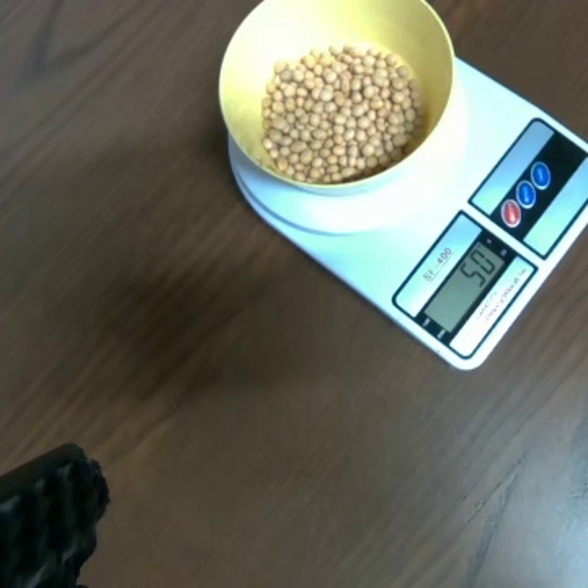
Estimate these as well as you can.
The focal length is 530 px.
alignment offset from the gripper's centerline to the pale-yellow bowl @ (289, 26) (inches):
1.4 left and 3.0 up
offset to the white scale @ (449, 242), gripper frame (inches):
2.2 right, 1.4 down and 8.5 forward
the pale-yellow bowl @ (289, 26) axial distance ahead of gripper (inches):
10.0
